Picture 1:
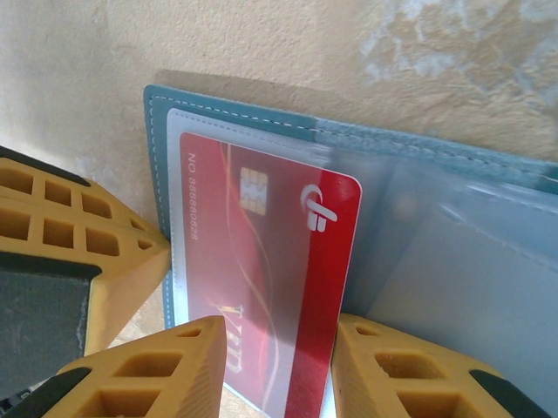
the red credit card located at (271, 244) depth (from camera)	8.7 centimetres
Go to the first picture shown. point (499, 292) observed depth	6.9 centimetres
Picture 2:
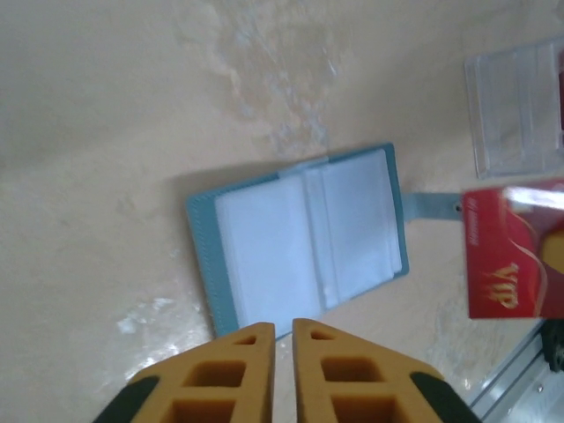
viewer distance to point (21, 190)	15.2 centimetres
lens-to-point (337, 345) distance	7.5 centimetres
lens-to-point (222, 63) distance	19.0 centimetres
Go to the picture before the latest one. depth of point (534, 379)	7.0 centimetres
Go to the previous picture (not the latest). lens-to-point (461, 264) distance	7.1 centimetres
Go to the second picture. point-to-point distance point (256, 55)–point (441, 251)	22.4 centimetres
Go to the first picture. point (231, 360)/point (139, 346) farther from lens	point (231, 360)
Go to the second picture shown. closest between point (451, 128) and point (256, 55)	point (256, 55)
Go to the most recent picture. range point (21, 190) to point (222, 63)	11.7 centimetres
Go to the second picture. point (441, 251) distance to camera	29.9 centimetres
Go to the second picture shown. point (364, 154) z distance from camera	23.6 centimetres
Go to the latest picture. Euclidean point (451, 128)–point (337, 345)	27.1 centimetres
